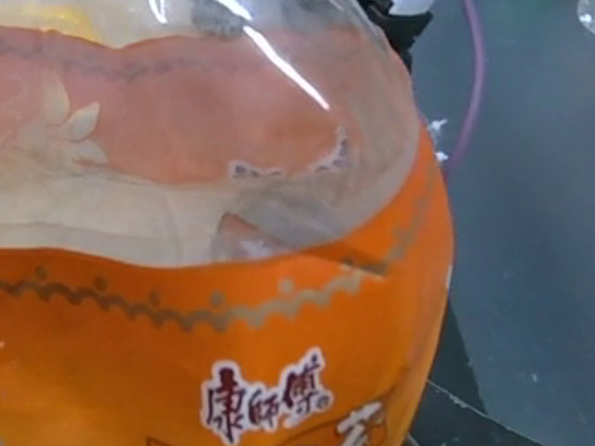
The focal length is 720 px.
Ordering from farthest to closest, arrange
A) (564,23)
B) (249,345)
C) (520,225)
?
(564,23), (520,225), (249,345)

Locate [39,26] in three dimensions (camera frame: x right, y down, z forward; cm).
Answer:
(-2.4, -1.8, 6.3)

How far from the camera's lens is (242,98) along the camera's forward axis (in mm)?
61

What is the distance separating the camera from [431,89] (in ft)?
2.171

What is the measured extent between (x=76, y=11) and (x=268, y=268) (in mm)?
31

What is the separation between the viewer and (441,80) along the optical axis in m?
0.673

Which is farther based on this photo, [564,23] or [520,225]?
[564,23]

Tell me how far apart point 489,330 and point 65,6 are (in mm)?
497

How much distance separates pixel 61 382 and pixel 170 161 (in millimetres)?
20

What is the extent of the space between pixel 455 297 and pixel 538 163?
7.21 inches

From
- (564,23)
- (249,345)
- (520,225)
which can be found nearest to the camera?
(249,345)

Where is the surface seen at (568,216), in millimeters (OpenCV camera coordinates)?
(223, -6, 619)

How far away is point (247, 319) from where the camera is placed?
5.2cm

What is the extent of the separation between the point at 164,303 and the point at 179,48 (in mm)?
24

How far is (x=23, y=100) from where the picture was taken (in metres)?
0.062

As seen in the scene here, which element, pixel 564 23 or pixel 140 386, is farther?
pixel 564 23

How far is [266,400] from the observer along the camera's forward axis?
5.4cm

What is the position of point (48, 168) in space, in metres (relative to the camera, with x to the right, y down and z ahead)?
(-0.021, -0.005, 0.059)

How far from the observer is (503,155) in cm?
64.0

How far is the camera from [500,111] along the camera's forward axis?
2.208 ft

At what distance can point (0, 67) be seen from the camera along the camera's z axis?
0.206 ft
